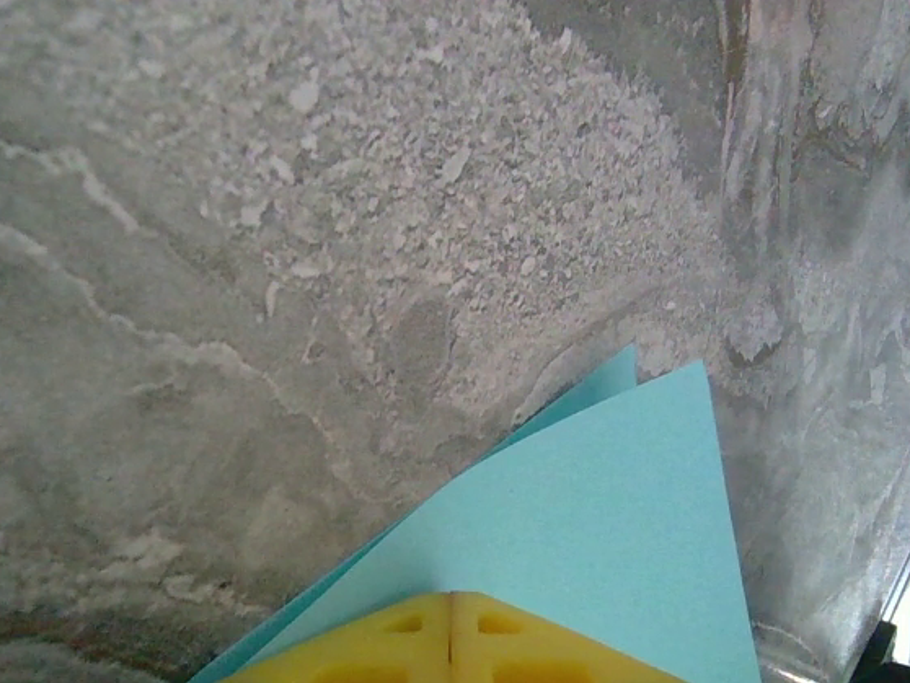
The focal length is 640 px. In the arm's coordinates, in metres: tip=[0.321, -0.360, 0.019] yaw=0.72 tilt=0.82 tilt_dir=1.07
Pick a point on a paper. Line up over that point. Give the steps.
Paper: pixel (589, 524)
Going straight down, the gripper lands at: (431, 623)
Gap right in the picture ~ 0.042 m
Gap up in the picture ~ 0.003 m
Picture right, in the arm's axes = (cos(yaw), sin(yaw)) = (cos(0.72), sin(0.72)) = (0.752, 0.659)
Picture up, in the arm's axes = (-sin(yaw), cos(yaw)) = (-0.659, 0.752)
Move = gap right * picture right + gap up * picture up = 0.042 * (0.752, 0.659) + 0.003 * (-0.659, 0.752) = (0.030, 0.030) m
Target = tip + move = (0.321, -0.360) + (0.030, 0.030) = (0.351, -0.330) m
Distance to move = sqrt(0.030**2 + 0.030**2) = 0.042 m
Lined up before moving (within 0.02 m)? 0.042 >= 0.02, so no
